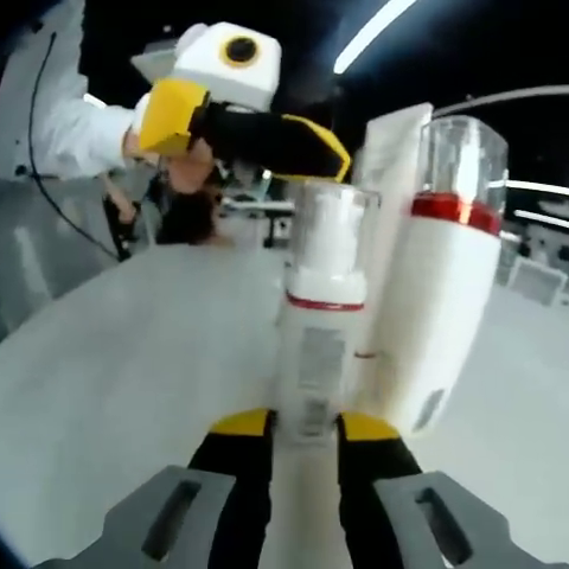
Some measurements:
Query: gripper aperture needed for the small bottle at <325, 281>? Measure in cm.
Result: 2.7
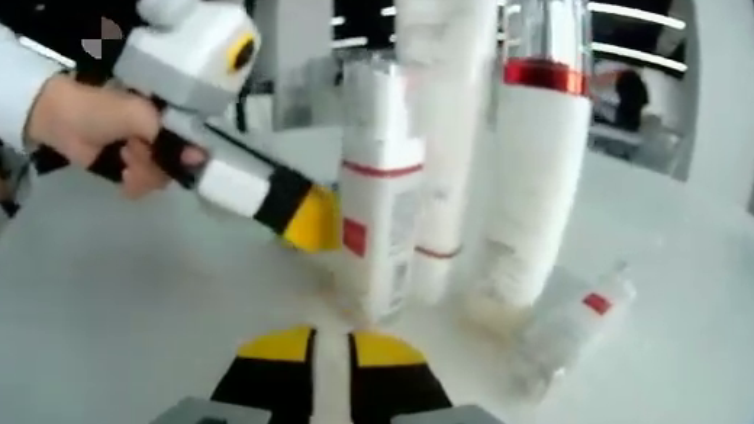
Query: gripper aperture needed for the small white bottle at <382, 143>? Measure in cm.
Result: 3.4
